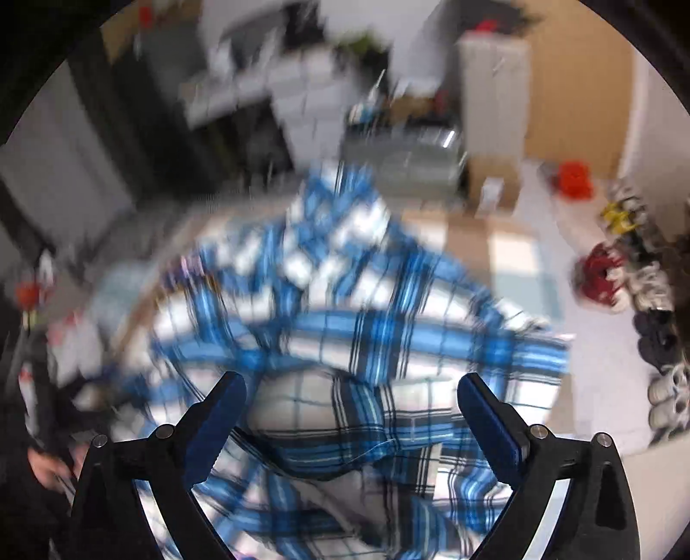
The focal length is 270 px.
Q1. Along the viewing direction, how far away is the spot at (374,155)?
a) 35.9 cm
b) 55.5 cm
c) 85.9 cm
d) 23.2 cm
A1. c

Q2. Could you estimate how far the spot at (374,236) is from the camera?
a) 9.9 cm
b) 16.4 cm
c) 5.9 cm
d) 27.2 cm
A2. d

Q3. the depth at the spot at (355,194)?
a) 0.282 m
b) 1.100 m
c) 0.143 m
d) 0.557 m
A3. a

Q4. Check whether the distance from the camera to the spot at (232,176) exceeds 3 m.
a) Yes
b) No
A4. b

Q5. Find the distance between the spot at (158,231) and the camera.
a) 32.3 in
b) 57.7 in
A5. b

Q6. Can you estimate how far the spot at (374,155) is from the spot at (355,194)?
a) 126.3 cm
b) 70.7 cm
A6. b

